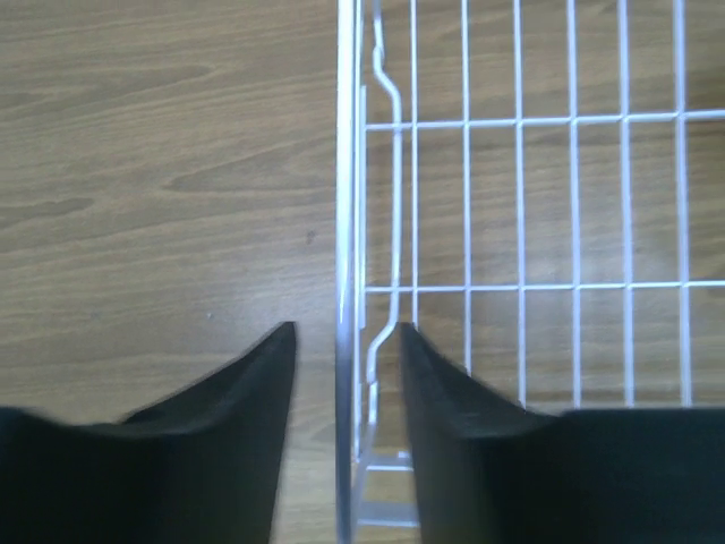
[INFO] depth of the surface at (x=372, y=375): 27 cm
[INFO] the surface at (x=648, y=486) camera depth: 3 cm
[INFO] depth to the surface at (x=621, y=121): 27 cm
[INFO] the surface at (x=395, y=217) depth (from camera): 27 cm
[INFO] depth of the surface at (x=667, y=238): 26 cm
